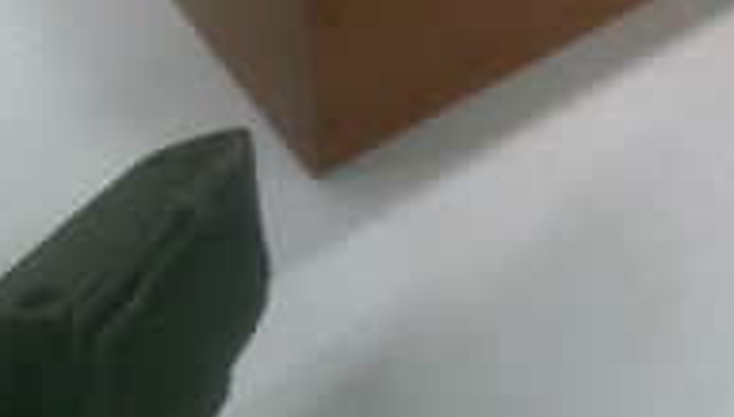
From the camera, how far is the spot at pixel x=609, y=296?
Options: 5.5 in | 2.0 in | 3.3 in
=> 5.5 in
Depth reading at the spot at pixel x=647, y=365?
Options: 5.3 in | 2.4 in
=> 5.3 in
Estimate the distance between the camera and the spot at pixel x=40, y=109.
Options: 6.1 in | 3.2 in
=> 6.1 in
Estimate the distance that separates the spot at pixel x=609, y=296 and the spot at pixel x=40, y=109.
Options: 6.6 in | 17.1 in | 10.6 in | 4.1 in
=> 4.1 in
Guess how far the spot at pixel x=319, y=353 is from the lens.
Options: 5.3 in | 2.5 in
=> 5.3 in
